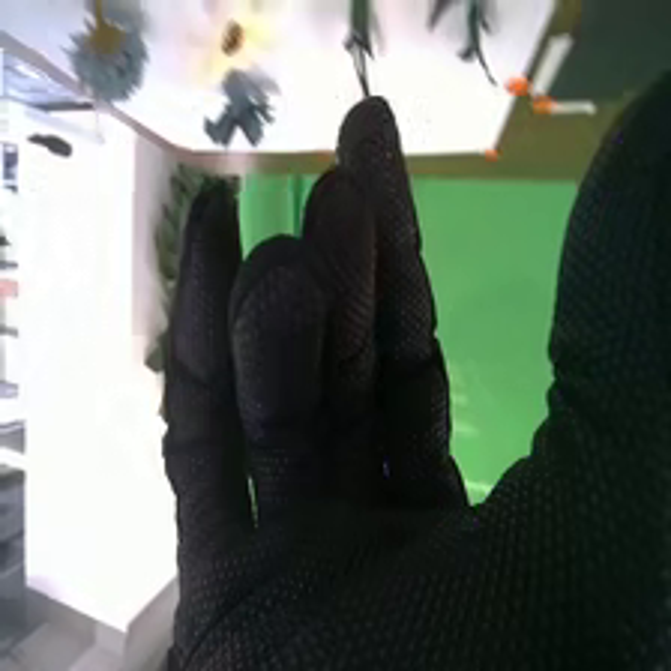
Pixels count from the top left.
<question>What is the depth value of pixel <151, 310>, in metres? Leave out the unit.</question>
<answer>2.759</answer>
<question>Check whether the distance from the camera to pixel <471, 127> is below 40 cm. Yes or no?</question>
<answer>yes</answer>
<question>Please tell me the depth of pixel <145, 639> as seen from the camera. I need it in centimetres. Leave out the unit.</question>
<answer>293.2</answer>
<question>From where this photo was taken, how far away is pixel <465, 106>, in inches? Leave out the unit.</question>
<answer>8.7</answer>
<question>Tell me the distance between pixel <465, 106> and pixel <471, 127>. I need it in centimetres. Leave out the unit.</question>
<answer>2.4</answer>
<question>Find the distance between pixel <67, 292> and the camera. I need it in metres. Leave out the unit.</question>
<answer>2.485</answer>
